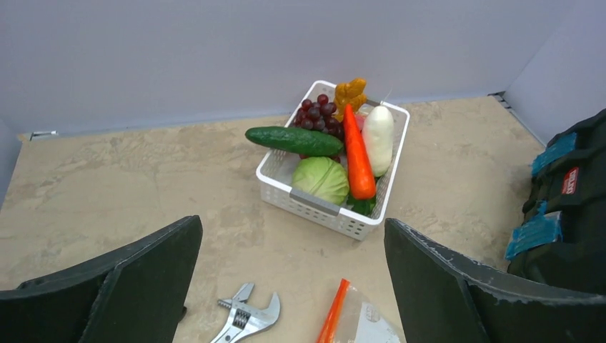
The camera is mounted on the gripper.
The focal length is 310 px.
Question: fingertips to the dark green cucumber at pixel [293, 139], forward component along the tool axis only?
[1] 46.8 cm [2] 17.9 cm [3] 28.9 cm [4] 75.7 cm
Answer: 3

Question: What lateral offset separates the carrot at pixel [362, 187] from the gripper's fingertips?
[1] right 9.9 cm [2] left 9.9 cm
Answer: 1

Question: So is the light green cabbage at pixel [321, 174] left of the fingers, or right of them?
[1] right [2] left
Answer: 1

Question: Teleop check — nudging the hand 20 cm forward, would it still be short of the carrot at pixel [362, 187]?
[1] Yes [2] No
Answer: 1

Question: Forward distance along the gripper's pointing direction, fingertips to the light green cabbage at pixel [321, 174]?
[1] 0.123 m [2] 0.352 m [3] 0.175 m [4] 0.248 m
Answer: 4

